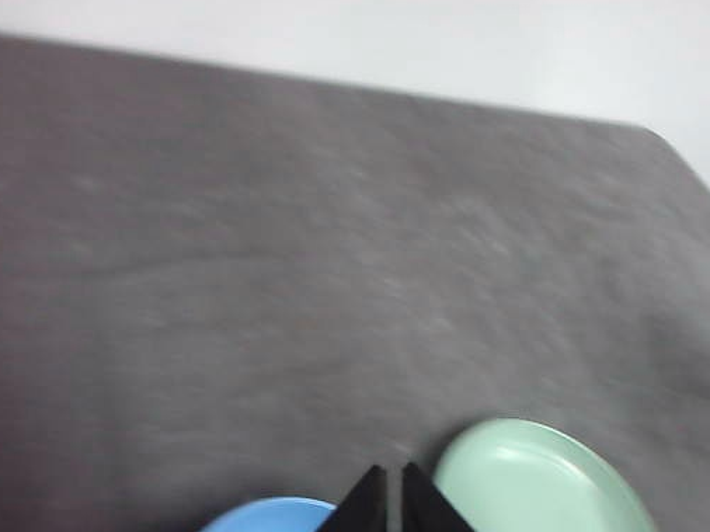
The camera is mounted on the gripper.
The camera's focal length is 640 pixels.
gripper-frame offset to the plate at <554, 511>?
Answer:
right 4.9in, down 9.4in, forward 12.5in
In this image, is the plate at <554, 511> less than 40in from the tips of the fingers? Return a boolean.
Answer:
true
